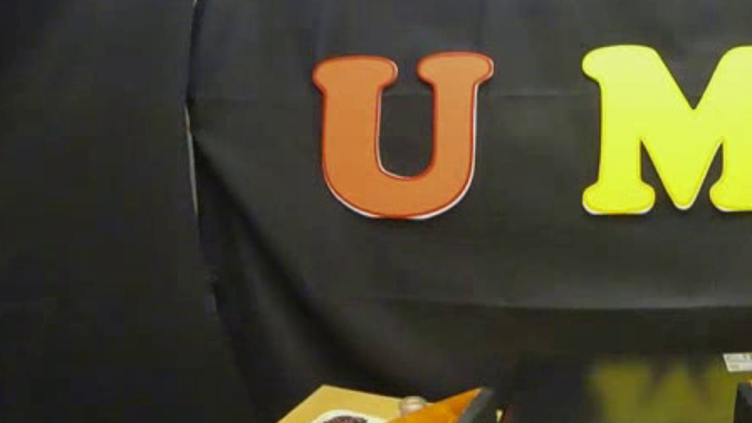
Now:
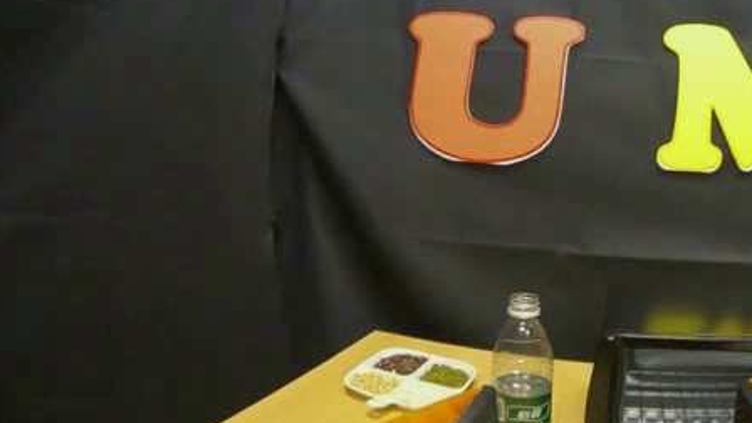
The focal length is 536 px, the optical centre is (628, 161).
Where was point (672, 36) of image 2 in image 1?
[592, 61]
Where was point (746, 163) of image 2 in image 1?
[682, 200]
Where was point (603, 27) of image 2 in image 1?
[514, 59]
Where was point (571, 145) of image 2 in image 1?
[491, 192]
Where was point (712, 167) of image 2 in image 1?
[645, 206]
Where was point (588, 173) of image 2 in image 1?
[512, 221]
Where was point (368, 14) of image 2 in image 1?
[273, 64]
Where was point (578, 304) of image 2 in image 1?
[517, 356]
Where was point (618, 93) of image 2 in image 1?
[536, 131]
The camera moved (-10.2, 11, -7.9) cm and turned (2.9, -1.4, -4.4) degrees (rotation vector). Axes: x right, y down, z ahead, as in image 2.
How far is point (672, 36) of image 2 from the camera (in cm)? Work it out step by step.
In image 1: (592, 61)
Lens distortion: too large to triangulate
Depth ≈ 89.6 cm
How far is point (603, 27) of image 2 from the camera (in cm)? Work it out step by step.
In image 1: (514, 59)
Lens distortion: too large to triangulate
Depth ≈ 90.0 cm
